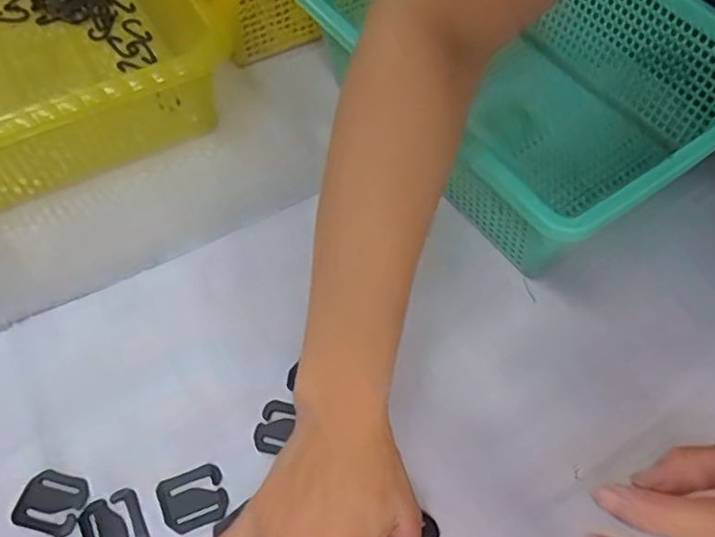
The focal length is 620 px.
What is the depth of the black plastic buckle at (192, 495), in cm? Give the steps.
Endpoints: (160, 510), (225, 488)
Real span: about 4.2 cm
Span in pixels = sqrt((225 - 160)^2 + (510 - 488)^2) = 69 px
Distance from the camera = focal length * real span / span in pixels = 620 * 4.2 / 69 = 37.7 cm
